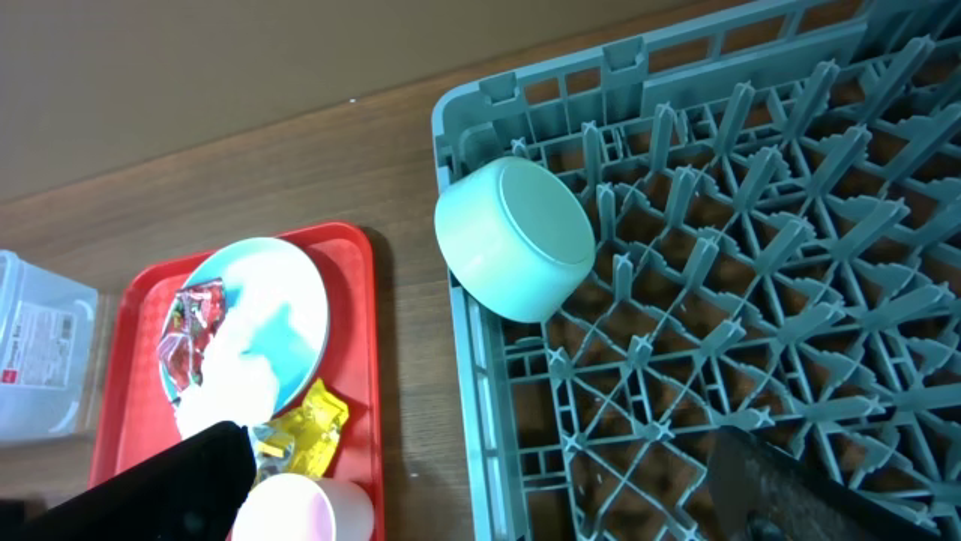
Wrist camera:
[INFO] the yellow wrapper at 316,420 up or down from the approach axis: down
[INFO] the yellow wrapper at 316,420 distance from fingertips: 357 millimetres
